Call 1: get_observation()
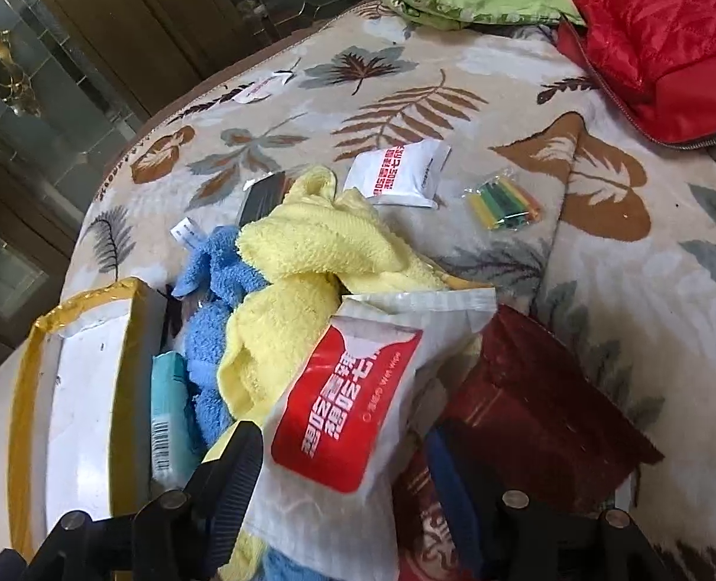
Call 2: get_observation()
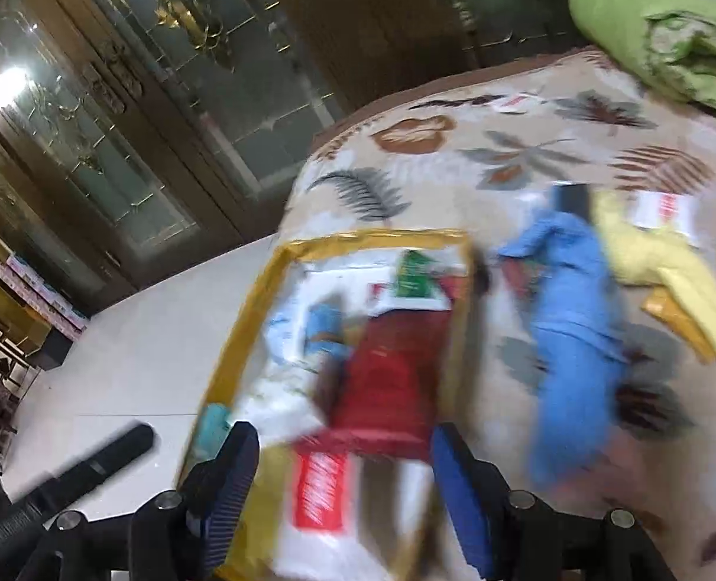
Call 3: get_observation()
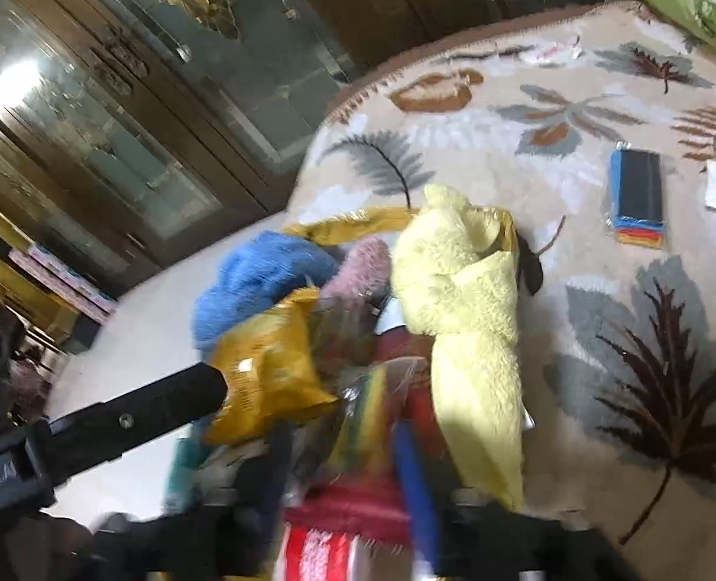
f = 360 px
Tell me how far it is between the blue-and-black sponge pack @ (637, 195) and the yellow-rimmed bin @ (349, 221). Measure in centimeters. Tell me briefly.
20.7 cm or so.

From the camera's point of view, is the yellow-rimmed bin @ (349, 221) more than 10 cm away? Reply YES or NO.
YES

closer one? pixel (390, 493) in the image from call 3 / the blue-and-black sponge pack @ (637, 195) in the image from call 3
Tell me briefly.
Pixel (390, 493) in the image from call 3 is closer to the camera.

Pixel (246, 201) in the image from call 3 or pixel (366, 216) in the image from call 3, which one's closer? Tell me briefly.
It's pixel (366, 216) in the image from call 3.

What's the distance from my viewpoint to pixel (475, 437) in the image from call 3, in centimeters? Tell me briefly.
Around 12.2 cm.

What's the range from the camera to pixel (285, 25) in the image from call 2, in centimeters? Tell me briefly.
Looks like 86.6 cm.

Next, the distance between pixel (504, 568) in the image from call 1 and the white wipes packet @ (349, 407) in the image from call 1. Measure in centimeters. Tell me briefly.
approx 7.0 cm

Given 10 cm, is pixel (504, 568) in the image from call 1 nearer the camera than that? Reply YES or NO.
YES

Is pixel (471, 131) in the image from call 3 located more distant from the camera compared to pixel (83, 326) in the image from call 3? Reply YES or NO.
NO

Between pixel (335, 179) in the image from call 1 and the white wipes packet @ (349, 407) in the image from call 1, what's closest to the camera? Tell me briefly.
The white wipes packet @ (349, 407) in the image from call 1 is closest.

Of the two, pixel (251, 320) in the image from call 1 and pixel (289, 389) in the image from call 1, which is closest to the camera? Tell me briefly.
Pixel (289, 389) in the image from call 1 is closer.

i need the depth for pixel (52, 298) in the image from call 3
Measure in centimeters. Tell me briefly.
Roughly 182.7 cm from the viewpoint.

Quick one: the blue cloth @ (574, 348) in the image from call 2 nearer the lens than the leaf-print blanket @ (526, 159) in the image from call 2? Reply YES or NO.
YES

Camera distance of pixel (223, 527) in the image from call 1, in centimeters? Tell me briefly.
Close to 7.0 cm.

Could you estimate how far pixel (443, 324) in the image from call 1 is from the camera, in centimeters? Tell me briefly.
Close to 12.8 cm.

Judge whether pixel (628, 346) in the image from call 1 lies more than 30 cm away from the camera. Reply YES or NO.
NO

